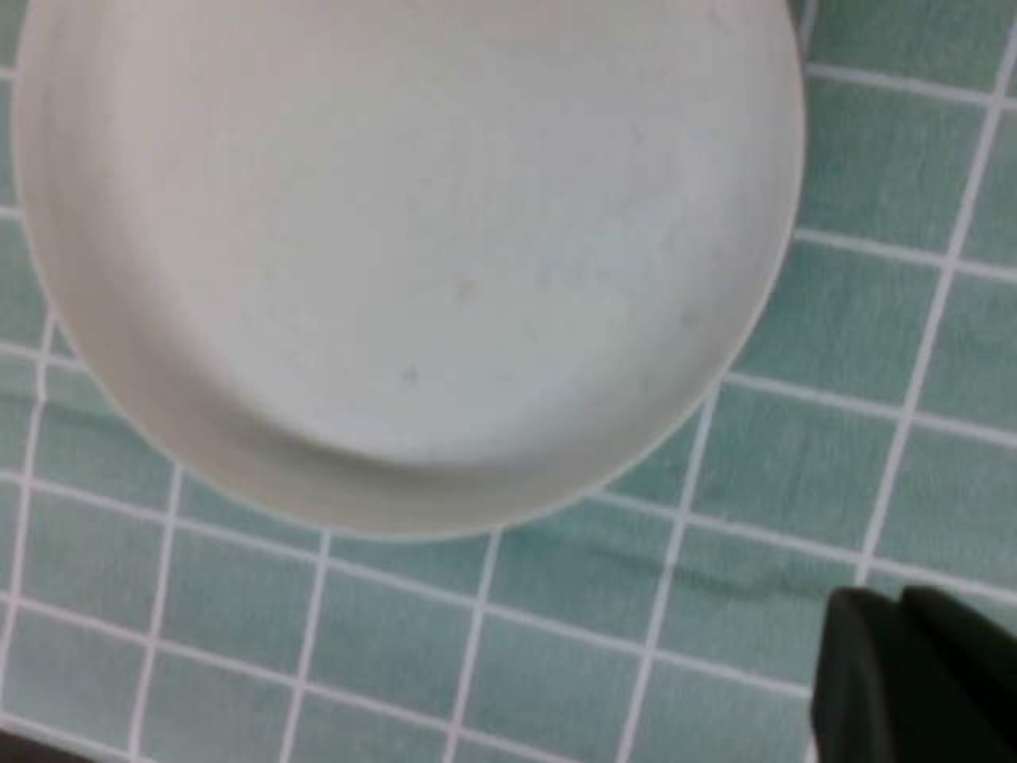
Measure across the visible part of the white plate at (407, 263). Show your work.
Actual span ≈ 21.6 cm
Edge pixels: (38, 266), (777, 266)
Span in the image = 777 − 38 = 739 px
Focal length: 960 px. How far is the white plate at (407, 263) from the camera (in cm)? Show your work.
Distance from the camera = focal length × actual span / span in the image = 960 × 21.6 / 739 = 28.1 cm
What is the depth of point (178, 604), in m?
0.34
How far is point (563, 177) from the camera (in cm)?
28.5
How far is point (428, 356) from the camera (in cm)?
30.4
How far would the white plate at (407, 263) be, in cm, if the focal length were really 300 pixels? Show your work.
Distance from the camera = focal length × actual span / span in the image = 300 × 21.6 / 739 = 8.8 cm
